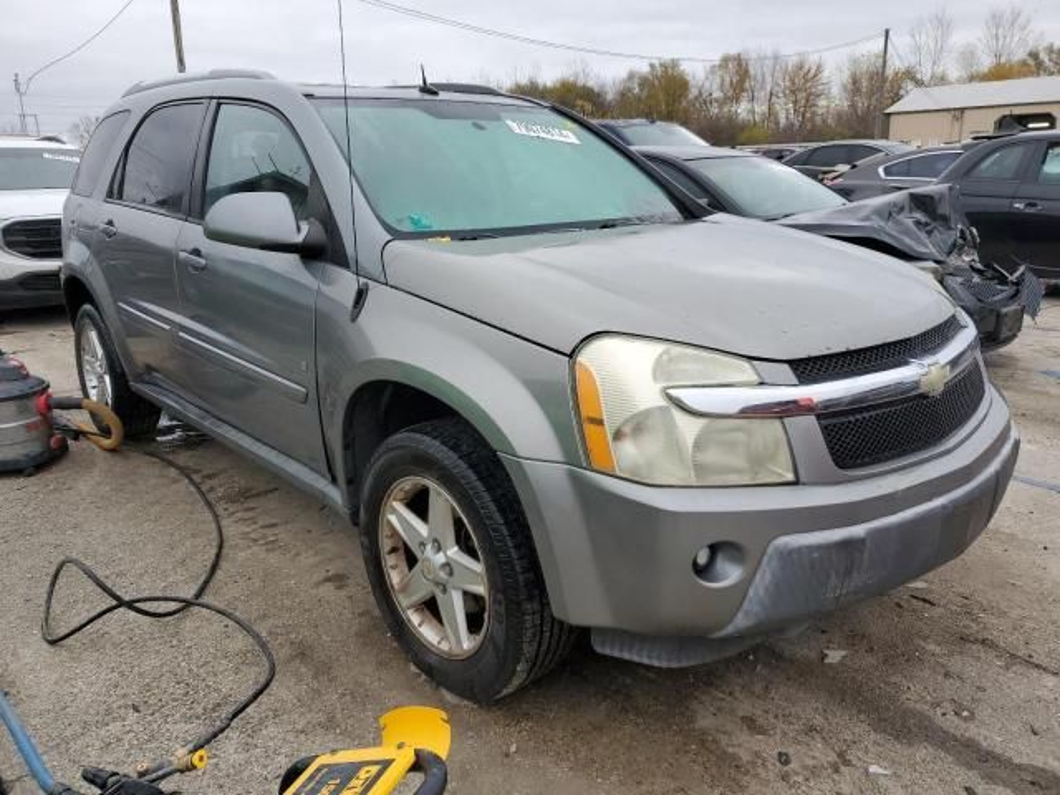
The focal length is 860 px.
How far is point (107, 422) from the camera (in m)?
4.551
